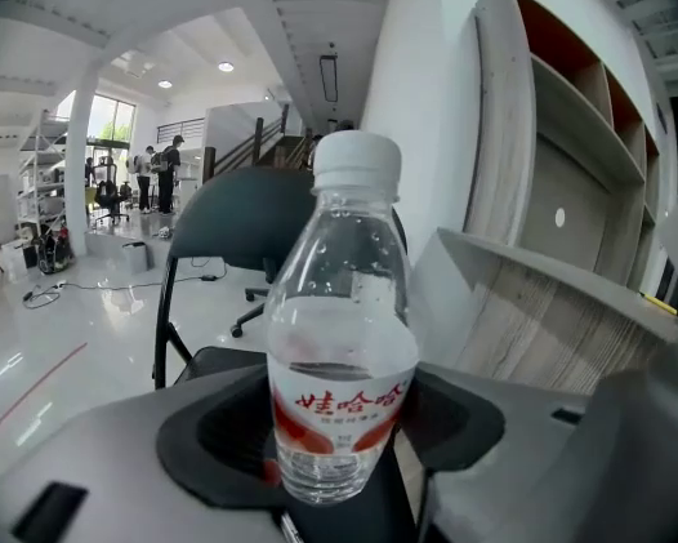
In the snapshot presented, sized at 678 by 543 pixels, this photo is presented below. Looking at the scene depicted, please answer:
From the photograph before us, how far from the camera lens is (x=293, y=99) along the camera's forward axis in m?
3.00

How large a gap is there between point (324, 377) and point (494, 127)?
455 millimetres

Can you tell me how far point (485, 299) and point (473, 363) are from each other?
11.5 cm

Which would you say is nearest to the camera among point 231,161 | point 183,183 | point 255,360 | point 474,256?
point 474,256

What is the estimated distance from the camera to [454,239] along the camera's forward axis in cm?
33.7

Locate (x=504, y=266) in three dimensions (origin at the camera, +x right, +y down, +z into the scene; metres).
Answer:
(0.267, -0.009, 0.259)

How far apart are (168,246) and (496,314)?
2224 mm

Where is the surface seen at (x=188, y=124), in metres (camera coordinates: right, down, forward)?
(-2.914, -2.882, 2.664)

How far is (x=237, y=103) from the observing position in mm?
3106

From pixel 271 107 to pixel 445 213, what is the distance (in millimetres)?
5719

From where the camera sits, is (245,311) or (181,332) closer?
(181,332)

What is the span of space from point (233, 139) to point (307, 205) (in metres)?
4.60

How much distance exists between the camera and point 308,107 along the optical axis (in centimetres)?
323.7

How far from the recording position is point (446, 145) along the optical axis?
324 mm

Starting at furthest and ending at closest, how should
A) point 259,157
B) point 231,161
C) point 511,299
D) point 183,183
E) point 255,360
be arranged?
1. point 259,157
2. point 231,161
3. point 183,183
4. point 255,360
5. point 511,299

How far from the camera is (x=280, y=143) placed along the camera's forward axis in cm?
436.6

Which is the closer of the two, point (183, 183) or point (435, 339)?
point (435, 339)

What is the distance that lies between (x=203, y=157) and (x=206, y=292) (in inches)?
117.56

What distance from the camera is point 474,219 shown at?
0.33 metres

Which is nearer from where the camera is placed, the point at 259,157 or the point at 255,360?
the point at 255,360

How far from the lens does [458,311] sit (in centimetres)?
34.8

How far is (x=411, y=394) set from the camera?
69mm

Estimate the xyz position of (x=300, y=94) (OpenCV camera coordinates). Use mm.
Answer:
(-682, -3226, 2788)
